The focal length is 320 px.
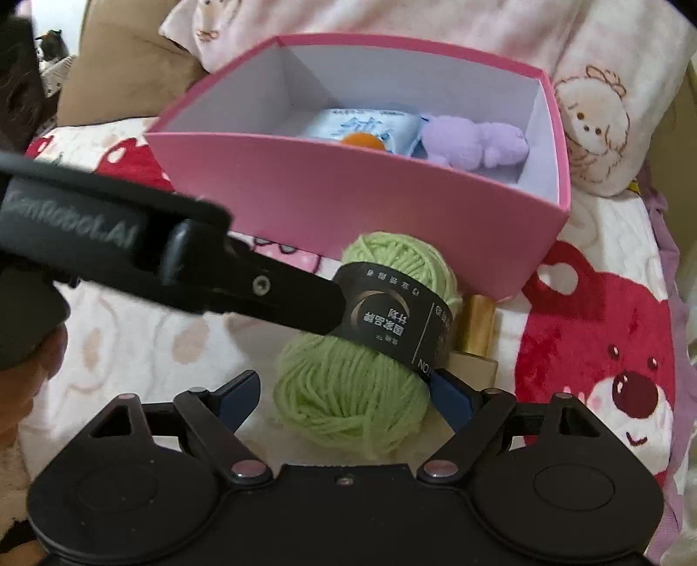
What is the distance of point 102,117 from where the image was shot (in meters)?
0.422

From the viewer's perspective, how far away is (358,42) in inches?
9.65

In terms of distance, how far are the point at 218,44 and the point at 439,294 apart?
424 mm

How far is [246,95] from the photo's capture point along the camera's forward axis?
270 millimetres

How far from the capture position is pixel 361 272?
157mm

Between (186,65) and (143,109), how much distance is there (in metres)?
0.116

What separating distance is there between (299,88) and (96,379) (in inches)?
14.51

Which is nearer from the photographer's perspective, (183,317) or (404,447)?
(404,447)

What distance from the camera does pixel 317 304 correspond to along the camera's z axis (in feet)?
0.351

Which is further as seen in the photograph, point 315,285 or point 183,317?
point 183,317

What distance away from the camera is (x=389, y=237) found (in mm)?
173

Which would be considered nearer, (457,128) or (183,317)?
(183,317)

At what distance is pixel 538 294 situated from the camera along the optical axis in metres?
0.211

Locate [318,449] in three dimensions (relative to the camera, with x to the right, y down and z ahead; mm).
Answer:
(-15, 86, 174)

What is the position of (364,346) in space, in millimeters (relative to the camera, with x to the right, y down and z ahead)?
(9, 20, 140)

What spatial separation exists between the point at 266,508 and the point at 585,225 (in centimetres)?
33.0

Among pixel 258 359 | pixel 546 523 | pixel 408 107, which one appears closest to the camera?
pixel 546 523

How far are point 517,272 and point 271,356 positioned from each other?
163 mm

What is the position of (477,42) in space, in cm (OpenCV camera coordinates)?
(13.4, -25.9, 22.6)

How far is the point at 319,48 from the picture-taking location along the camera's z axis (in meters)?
0.265

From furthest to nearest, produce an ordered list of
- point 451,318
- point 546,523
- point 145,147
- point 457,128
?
1. point 145,147
2. point 457,128
3. point 451,318
4. point 546,523

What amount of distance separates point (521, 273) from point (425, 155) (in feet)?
0.550

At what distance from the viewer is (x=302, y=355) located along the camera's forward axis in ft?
0.475
